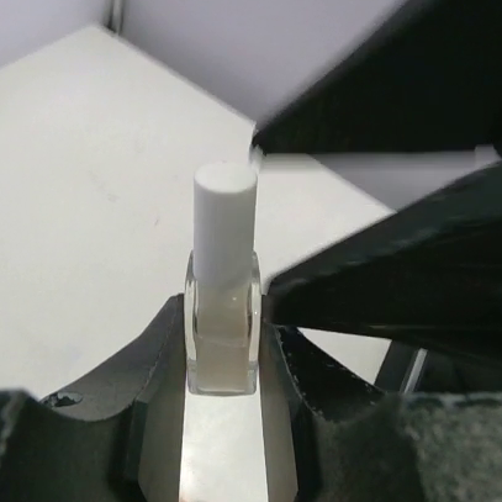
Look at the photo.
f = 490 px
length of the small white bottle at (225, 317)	6.4 centimetres
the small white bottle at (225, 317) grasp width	2.0 centimetres
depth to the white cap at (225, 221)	11.8 centimetres
